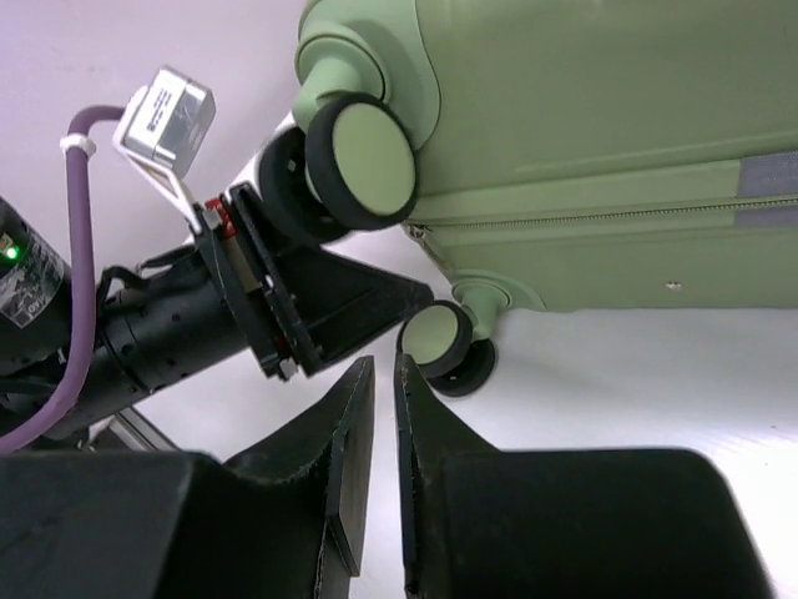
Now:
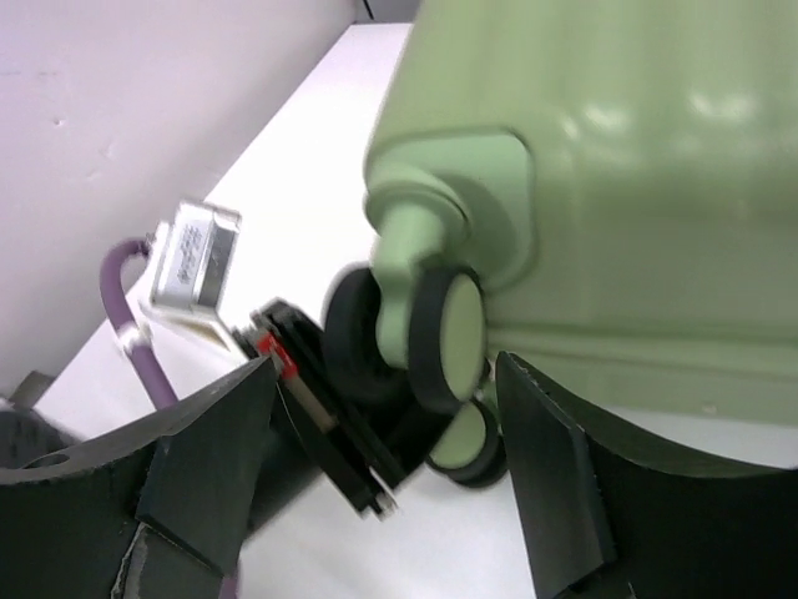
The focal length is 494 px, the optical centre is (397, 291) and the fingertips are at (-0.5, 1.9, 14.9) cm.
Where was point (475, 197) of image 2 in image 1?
[378, 39]
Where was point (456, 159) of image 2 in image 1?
[359, 5]
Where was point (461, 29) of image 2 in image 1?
out of view
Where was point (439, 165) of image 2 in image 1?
[346, 14]
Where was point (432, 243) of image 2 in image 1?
[342, 84]
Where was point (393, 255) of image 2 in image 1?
[306, 95]
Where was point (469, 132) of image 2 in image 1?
out of view
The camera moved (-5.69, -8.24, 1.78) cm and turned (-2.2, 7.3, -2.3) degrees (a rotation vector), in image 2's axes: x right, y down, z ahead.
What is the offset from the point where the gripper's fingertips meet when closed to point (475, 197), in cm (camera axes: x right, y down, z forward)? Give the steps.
In image 1: (378, 39)
Lens distortion: small
Without the rotation = (378, 39) rotated by (2.2, -7.3, 2.3) degrees = (324, 10)
Shift in y = 10 - 197 = -187 px
Pixels from centre = 10 - 291 = -281 px
Depth = (focal length × move down - pixels from centre × move ahead) / shift = (494 × (-8.24) - (-281) × 1.78) / (-187) = (-4070.56 - (-500.18)) / (-187) = -3570.38 / (-187) = 19.1 cm
Right of the camera = (x - centre x) × depth / focal length = (475 - 397) × 19.1 / 494 = 3.0 cm
Down from the camera = (y - centre y) × depth / focal length = (197 - 291) × 19.1 / 494 = -3.6 cm
Offset = (right, down, depth) - fingertips = (3.0, -3.6, 19.1) - (-0.5, 1.9, 14.9) = (3.5, -5.5, 4.2) cm
Between the fingers? no
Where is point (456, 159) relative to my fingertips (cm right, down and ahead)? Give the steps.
In image 1: (359, 5)
Lens distortion: small
Without the rotation = (359, 5) rotated by (2.2, -7.3, 2.3) degrees = (306, -29)
Shift in y = -29 - 159 = -188 px
Pixels from centre = -29 - 291 = -320 px
Depth = (focal length × move down - pixels from centre × move ahead) / shift = (494 × (-8.24) - (-320) × 1.78) / (-188) = (-4070.56 - (-569.6)) / (-188) = -3500.96 / (-188) = 18.6 cm
Right of the camera = (x - centre x) × depth / focal length = (456 - 397) × 18.6 / 494 = 2.2 cm
Down from the camera = (y - centre y) × depth / focal length = (159 - 291) × 18.6 / 494 = -5.0 cm
Offset = (right, down, depth) - fingertips = (2.2, -5.0, 18.6) - (-0.5, 1.9, 14.9) = (2.7, -6.9, 3.7) cm
Between the fingers? no
